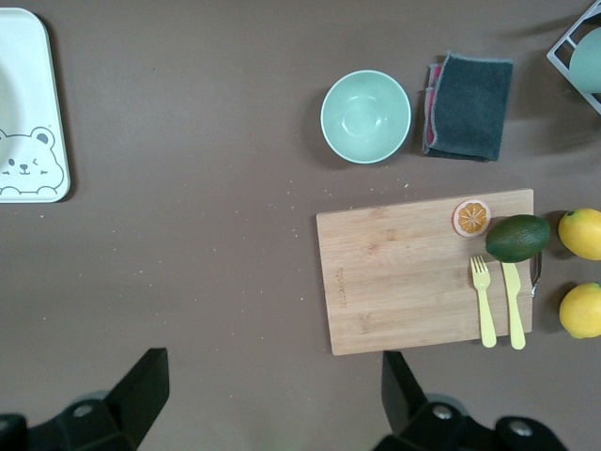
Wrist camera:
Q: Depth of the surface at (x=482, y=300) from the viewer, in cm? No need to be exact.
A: 57 centimetres
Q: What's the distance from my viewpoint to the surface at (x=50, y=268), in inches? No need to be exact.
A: 23 inches
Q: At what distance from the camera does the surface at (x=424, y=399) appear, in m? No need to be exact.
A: 0.12 metres
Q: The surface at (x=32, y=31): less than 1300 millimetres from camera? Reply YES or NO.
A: YES
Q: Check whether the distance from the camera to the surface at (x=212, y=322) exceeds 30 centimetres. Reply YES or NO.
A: YES
